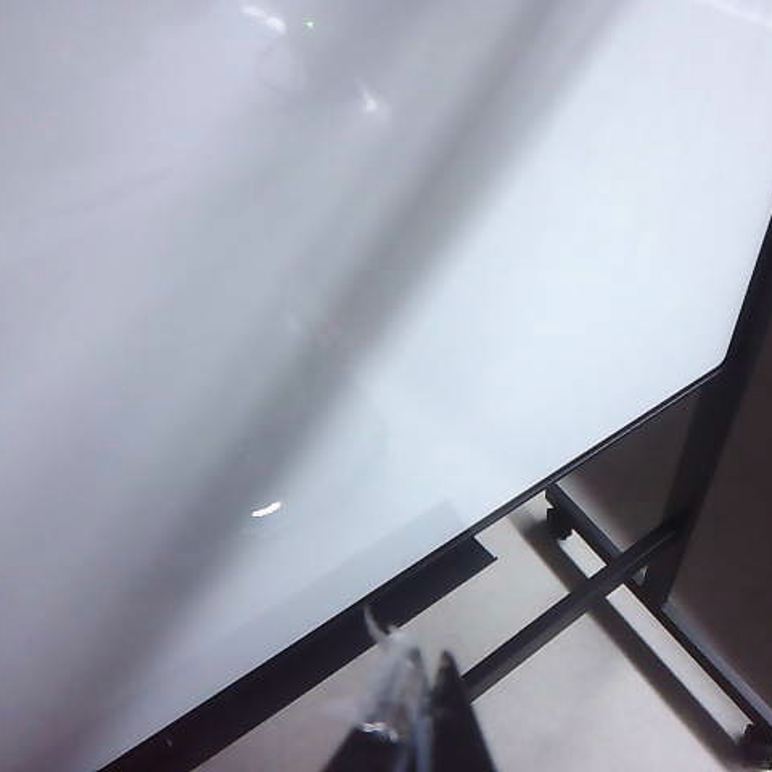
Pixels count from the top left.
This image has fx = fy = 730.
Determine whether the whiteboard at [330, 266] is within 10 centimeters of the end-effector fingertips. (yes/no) No.
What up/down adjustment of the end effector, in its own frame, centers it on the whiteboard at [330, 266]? Down 3.9 centimeters.
